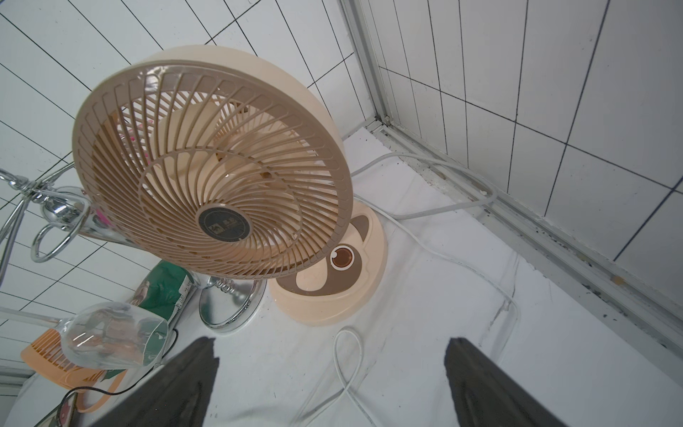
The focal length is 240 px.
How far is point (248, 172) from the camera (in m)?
0.183
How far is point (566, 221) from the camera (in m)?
0.303
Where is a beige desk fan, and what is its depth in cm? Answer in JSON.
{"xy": [212, 168], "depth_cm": 17.9}
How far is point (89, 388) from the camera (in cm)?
45.8
